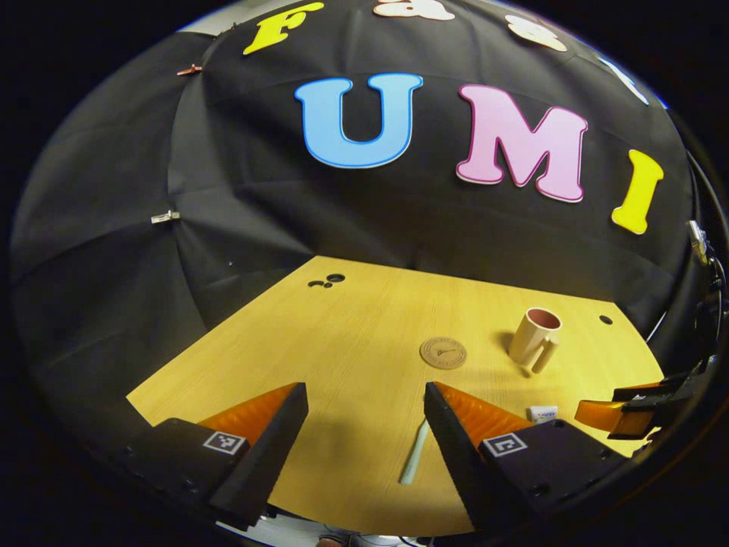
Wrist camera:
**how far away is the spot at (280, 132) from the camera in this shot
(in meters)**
Looks like 0.548 meters.

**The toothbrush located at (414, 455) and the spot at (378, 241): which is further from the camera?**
The spot at (378, 241) is further away.

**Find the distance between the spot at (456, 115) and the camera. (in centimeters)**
42.9 centimeters or so.

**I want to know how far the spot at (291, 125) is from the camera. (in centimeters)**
53.0 centimeters or so.

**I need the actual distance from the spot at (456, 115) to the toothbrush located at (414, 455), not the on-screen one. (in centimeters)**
My estimate is 72.6 centimeters.

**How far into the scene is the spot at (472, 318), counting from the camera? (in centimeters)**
Roughly 50.0 centimeters.

